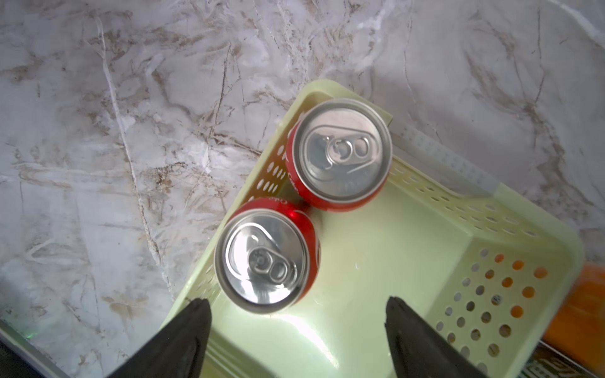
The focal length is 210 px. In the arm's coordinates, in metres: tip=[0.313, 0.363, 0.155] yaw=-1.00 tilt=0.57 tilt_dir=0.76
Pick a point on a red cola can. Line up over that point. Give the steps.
Red cola can: pixel (339, 150)
Spot straight below the gripper: (304, 291)
Offset right in the image ≈ 0.020 m
Offset up in the image ≈ 0.072 m
Image right, in the arm's axes = (cos(yaw), sin(yaw)) = (cos(-1.00), sin(-1.00)) = (0.540, -0.841)
Image up, in the arm's axes = (-sin(yaw), cos(yaw)) = (0.841, 0.540)
Move = offset right * image right + offset up * image up = 0.020 * (0.540, -0.841) + 0.072 * (0.841, 0.540) = (0.071, 0.022) m
Target = tip + move = (0.313, 0.363) + (0.071, 0.022) = (0.384, 0.385) m
Length of the move = sqrt(0.071^2 + 0.022^2) = 0.074 m
Lined up before the move (within 0.02 m)? 0.074 >= 0.02, so no
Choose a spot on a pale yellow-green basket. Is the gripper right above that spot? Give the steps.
Pale yellow-green basket: pixel (477, 257)
Spot straight below the gripper: (304, 291)
Offset right in the image ≈ 0.151 m
Offset up in the image ≈ 0.000 m
Image right, in the arm's axes = (cos(yaw), sin(yaw)) = (cos(-1.00), sin(-1.00)) = (0.540, -0.841)
Image up, in the arm's axes = (-sin(yaw), cos(yaw)) = (0.841, 0.540)
Move = offset right * image right + offset up * image up = 0.151 * (0.540, -0.841) + 0.000 * (0.841, 0.540) = (0.082, -0.127) m
Target = tip + move = (0.313, 0.363) + (0.082, -0.127) = (0.395, 0.236) m
Length of the move = sqrt(0.082^2 + (-0.127)^2) = 0.151 m
Lined up (within 0.02 m)? 0.151 >= 0.02, so no
